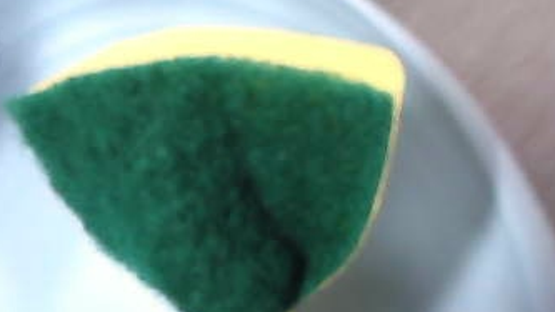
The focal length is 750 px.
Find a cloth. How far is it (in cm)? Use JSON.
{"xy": [215, 179], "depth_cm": 11.3}
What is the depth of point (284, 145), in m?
0.119
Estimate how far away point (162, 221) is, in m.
0.112
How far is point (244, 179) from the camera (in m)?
0.116
